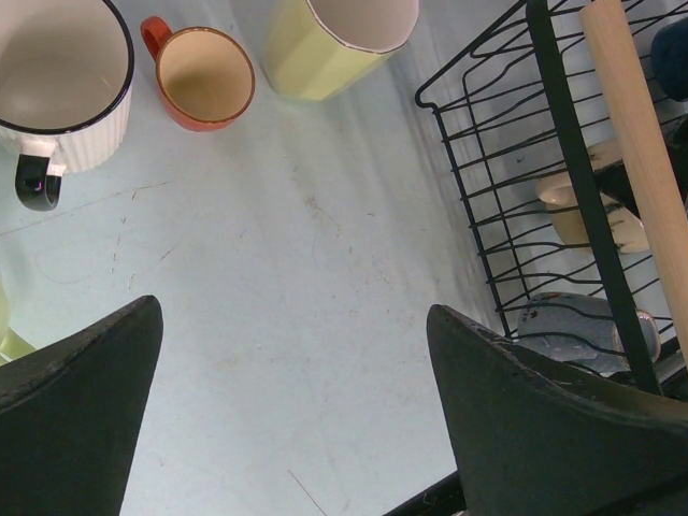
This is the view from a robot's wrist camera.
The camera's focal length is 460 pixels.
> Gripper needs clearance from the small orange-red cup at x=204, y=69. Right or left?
Right.
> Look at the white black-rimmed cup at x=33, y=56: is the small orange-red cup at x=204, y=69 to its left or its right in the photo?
Right.
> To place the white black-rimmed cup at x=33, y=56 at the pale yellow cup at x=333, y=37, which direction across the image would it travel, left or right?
Right.
